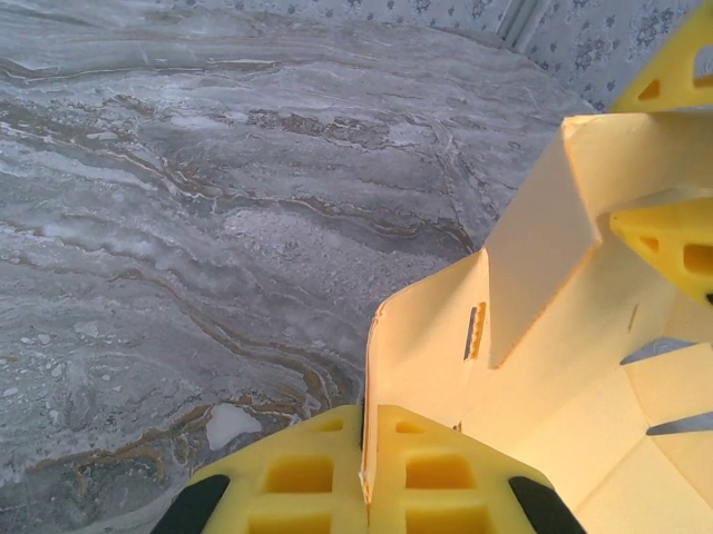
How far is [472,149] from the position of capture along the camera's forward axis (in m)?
0.402

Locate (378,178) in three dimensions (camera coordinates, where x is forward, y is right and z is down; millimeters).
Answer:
(328, 12, -67)

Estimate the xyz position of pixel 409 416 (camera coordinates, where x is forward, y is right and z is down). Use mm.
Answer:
(83, 9, 28)

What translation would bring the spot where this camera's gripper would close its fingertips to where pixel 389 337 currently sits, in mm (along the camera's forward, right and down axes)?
(4, 5, -20)

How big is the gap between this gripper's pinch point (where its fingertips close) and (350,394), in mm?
115

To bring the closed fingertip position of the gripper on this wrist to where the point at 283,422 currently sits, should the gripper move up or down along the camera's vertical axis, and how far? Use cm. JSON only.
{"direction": "down", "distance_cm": 3.2}

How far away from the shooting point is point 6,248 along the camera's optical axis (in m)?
0.203

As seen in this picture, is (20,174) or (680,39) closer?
(680,39)

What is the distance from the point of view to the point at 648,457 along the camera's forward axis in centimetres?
22.9

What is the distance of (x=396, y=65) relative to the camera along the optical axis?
47.9cm

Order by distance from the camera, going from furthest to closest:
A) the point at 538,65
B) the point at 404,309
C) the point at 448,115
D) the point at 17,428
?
the point at 538,65, the point at 448,115, the point at 17,428, the point at 404,309

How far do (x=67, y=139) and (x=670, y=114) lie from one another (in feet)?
0.985

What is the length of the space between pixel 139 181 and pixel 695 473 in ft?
1.125

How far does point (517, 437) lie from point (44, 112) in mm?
327

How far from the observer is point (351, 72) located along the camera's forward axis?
43.3 cm

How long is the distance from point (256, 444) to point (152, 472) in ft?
0.384

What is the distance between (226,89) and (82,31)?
122 mm

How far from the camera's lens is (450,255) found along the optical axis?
29.3cm

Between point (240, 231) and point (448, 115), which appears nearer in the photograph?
point (240, 231)

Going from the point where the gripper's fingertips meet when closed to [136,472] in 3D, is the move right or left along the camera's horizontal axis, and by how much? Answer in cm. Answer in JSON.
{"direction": "left", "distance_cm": 8.4}

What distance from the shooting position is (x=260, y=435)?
0.181 meters

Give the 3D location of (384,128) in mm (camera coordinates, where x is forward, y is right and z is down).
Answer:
(380, 20, -121)

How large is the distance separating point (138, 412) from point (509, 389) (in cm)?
14.7

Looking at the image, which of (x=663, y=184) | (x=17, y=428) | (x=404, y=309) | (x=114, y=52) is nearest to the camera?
(x=404, y=309)

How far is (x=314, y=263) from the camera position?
0.831ft

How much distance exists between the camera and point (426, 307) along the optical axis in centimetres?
10.9

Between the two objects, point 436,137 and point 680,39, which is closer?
point 680,39
